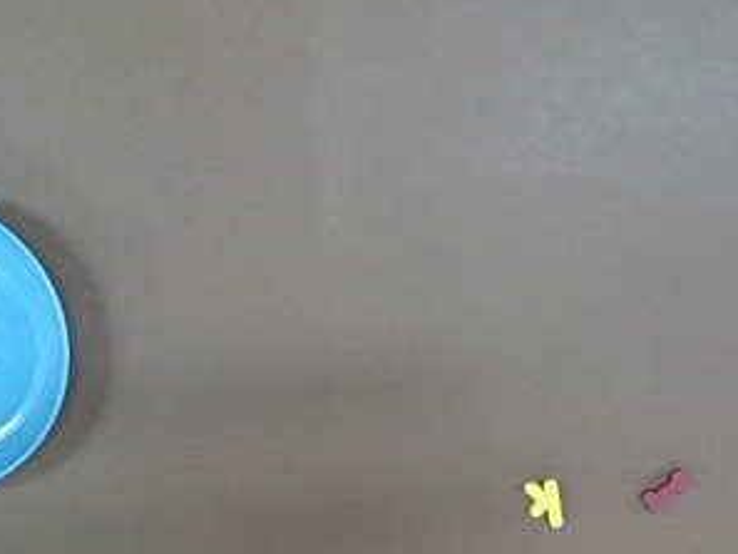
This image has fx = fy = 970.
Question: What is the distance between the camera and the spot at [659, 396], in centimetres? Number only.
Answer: 61.6

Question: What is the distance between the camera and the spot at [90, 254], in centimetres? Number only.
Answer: 65.1

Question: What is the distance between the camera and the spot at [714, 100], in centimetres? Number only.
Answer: 60.0

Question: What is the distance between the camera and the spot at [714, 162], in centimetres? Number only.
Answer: 60.3

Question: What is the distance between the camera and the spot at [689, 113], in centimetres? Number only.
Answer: 60.2

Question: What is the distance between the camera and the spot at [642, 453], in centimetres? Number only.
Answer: 62.0

